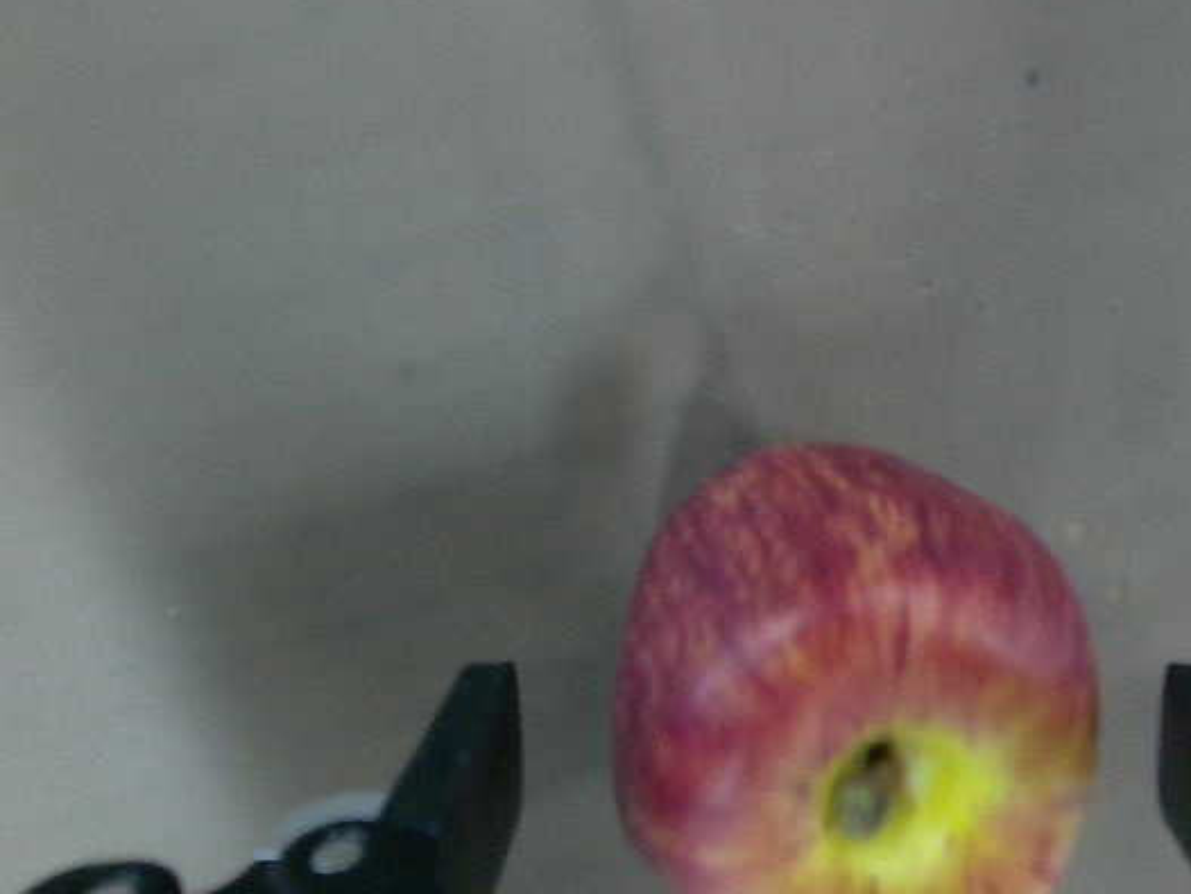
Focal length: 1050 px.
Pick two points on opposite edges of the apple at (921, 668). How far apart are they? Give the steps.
Actual size ≈ 6.4 cm
Edge pixels: (619, 668), (1094, 668)
Size in the image = 1094 - 619 = 475 px
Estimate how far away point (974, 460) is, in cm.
19.4
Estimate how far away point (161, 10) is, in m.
0.176
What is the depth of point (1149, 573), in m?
0.199
